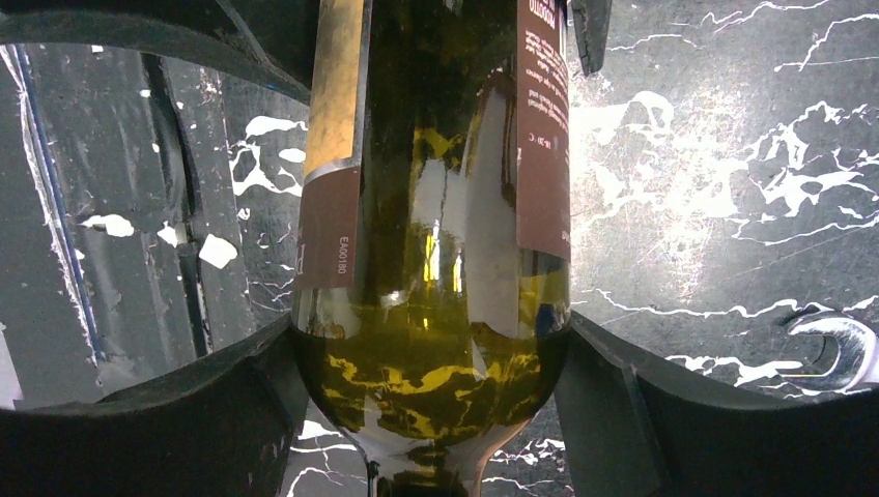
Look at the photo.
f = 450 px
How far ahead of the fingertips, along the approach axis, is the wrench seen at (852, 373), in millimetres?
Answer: 14 millimetres
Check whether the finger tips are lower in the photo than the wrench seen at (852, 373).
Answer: No
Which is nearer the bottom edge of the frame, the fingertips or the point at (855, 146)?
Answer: The fingertips
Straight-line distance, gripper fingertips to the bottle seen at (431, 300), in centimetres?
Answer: 5.8 centimetres
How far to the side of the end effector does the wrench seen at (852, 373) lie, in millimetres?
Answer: Right by 211 millimetres
